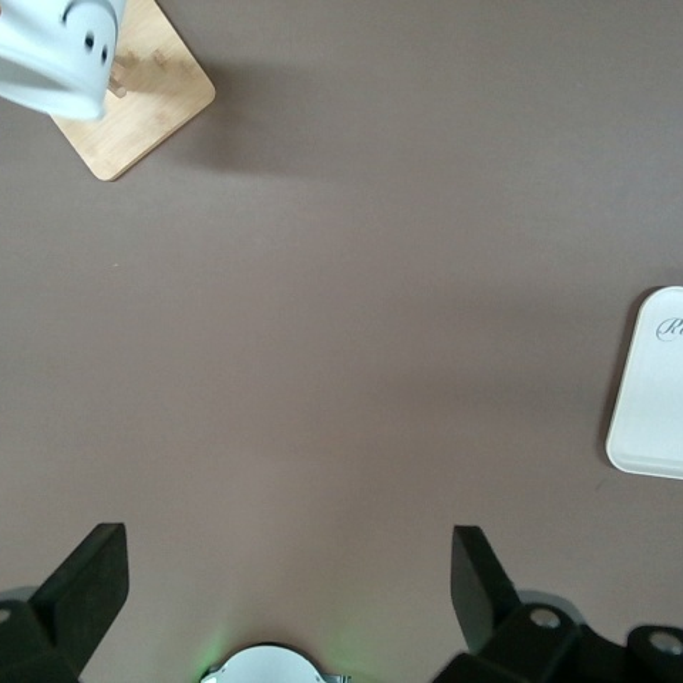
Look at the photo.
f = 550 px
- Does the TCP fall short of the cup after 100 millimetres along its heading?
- yes
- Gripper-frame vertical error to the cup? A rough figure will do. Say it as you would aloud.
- up two hundred thirteen millimetres
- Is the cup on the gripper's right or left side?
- left
